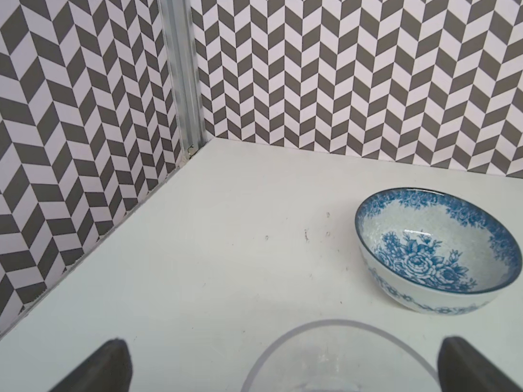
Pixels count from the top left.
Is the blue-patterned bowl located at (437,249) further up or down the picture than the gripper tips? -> Up
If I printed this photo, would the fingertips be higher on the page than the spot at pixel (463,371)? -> Yes
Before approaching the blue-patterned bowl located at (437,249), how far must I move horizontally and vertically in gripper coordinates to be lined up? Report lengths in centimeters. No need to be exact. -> Right 17 cm, down 12 cm
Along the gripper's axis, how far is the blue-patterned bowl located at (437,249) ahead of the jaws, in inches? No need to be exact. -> Around 6 in
